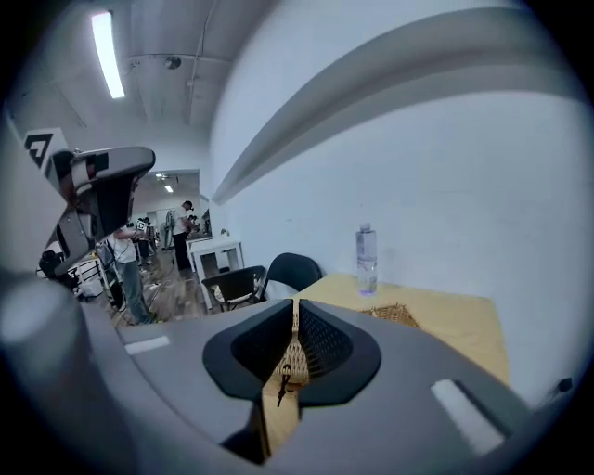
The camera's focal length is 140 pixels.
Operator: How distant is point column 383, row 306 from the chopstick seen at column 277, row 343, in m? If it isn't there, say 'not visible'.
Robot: not visible
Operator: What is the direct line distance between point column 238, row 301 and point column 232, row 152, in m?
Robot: Somewhere around 1.215 m.
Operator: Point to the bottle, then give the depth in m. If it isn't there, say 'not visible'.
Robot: column 365, row 261, 0.392 m
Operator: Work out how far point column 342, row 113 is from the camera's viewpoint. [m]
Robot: About 0.440 m.
